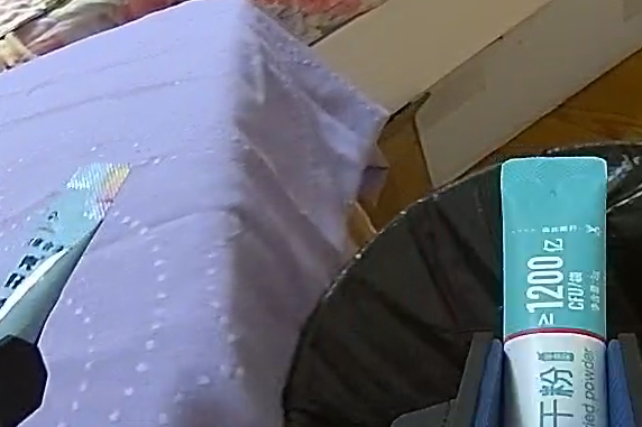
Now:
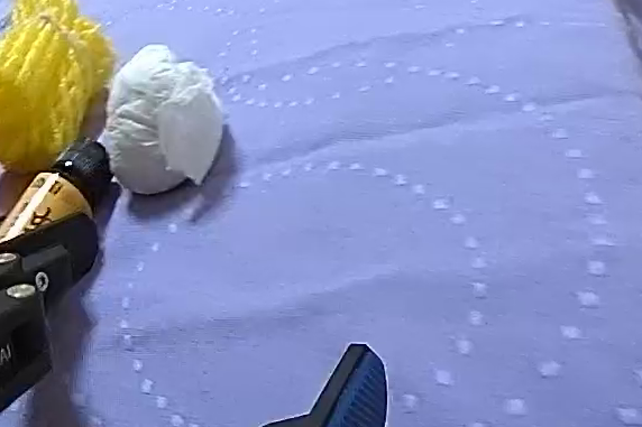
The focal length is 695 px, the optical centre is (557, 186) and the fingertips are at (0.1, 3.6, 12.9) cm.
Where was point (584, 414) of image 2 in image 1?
out of view
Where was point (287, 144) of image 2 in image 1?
[8, 276]
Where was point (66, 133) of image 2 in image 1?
out of view
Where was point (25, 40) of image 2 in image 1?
out of view
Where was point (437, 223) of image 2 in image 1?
[75, 324]
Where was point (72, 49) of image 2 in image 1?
out of view
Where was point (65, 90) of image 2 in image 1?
out of view
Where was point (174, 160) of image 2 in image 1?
out of view
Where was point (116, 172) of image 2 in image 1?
out of view
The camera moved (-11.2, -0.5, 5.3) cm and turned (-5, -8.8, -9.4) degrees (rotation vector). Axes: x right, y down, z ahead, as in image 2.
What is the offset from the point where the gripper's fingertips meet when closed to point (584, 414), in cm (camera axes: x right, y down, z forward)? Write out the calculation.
Match in image 1: out of view, so can't triangulate
Depth ≈ 13.2 cm
Right of the camera ≈ 0.5 cm
Down from the camera ≈ 4.5 cm
From the fingertips = (right, down, depth) - fingertips = (0.5, 4.5, 13.2) - (0.1, 3.6, 12.9) = (0.4, 0.9, 0.3) cm
Between the fingers? yes
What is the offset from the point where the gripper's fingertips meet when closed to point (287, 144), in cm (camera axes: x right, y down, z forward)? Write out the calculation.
Match in image 1: (8, 276)
Lens distortion: too large to triangulate
Depth ≈ 19.8 cm
Right of the camera ≈ -8.1 cm
Down from the camera ≈ -1.3 cm
From the fingertips = (right, down, depth) - fingertips = (-8.1, -1.3, 19.8) - (0.1, 3.6, 12.9) = (-8.2, -4.9, 6.9) cm
Between the fingers? no
